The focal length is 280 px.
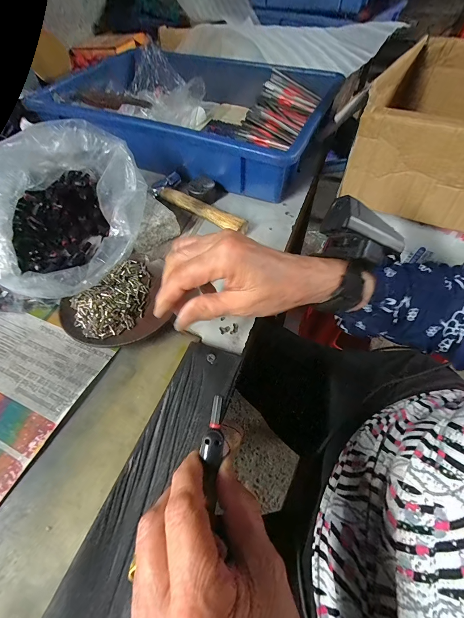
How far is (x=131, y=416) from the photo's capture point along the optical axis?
0.230 metres

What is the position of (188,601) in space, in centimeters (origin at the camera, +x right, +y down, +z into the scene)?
(-1.6, 11.2, 10.8)

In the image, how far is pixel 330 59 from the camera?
563 millimetres

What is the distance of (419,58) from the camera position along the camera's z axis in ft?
1.548

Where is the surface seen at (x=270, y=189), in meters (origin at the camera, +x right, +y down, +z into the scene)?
(0.052, -0.162, 0.384)

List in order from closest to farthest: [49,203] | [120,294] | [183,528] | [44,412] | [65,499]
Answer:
1. [183,528]
2. [65,499]
3. [44,412]
4. [120,294]
5. [49,203]

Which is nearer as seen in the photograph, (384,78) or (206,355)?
(206,355)

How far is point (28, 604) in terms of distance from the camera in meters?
0.168

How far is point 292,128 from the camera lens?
17.74 inches

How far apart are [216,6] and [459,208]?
79.0 centimetres

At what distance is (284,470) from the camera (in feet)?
2.548

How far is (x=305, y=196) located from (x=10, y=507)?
0.439 metres

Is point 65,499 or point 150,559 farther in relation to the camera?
point 65,499

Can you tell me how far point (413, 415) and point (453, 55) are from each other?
55.4 cm

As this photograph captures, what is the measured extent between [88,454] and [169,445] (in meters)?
0.062

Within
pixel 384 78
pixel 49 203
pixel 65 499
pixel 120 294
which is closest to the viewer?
pixel 65 499

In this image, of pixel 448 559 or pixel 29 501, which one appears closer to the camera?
pixel 448 559

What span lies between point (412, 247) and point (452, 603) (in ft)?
1.414

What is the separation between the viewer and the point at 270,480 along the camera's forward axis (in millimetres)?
764

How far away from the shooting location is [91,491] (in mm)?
199

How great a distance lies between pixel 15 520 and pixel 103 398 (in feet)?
0.300

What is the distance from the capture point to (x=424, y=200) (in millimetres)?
367

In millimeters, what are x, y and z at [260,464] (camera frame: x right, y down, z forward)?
(79, 433, 786)
